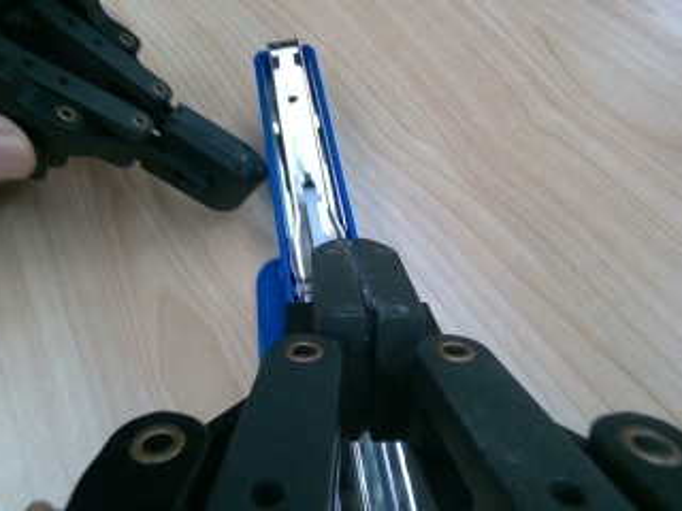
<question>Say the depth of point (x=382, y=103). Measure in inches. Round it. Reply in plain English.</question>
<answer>Along the camera's viewing axis, point (x=382, y=103) is 9 inches out.</answer>
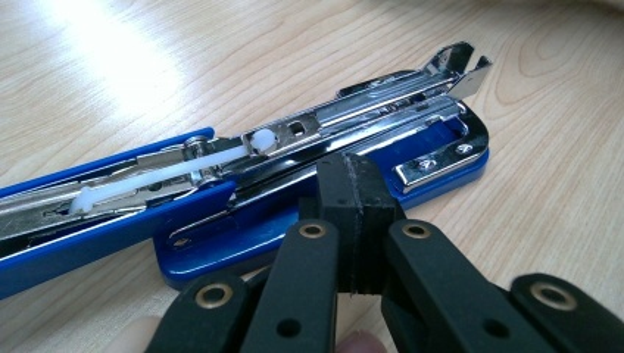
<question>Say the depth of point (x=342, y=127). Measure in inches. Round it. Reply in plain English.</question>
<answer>Along the camera's viewing axis, point (x=342, y=127) is 4 inches out.</answer>
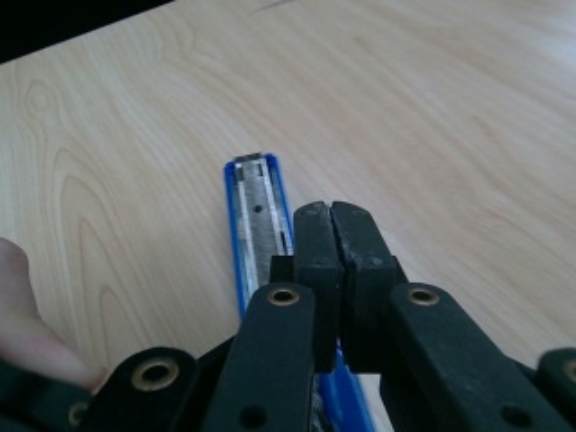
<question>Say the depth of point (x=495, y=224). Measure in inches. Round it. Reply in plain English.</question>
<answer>Along the camera's viewing axis, point (x=495, y=224) is 7 inches out.</answer>
